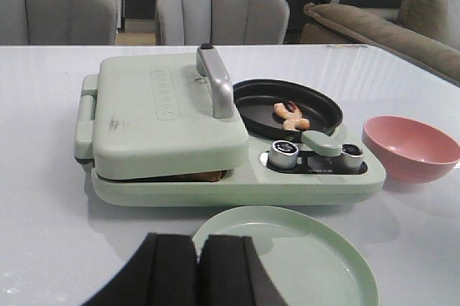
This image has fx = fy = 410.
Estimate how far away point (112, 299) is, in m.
0.082
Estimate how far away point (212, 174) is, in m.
0.431
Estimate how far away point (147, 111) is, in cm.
45.6
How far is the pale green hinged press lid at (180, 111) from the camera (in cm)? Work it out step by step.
Actual span ≈ 15.2 cm
Opposite edges: (94, 122), (234, 105)
Span in pixels = √((234 - 94)² + (122 - 105)²) = 141 px
Depth = focal length · actual span / span in pixels = 410 · 15.2 / 141 = 44.2 cm
